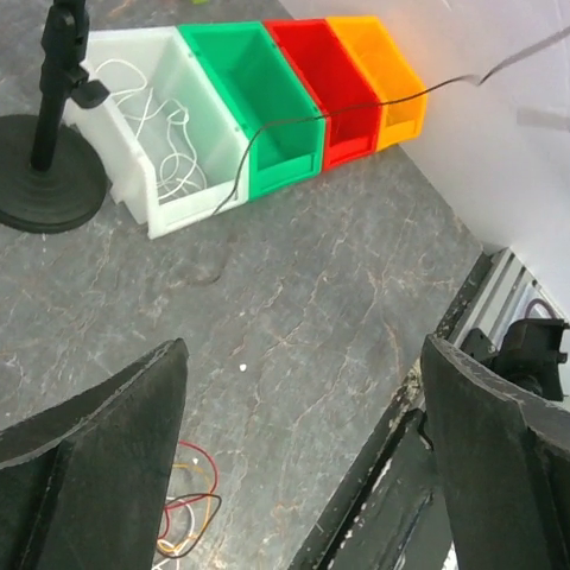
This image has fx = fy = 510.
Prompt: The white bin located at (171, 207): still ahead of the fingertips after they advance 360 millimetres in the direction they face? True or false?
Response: false

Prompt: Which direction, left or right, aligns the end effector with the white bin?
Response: left

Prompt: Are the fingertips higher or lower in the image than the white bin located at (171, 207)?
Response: lower

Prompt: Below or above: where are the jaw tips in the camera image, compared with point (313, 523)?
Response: above

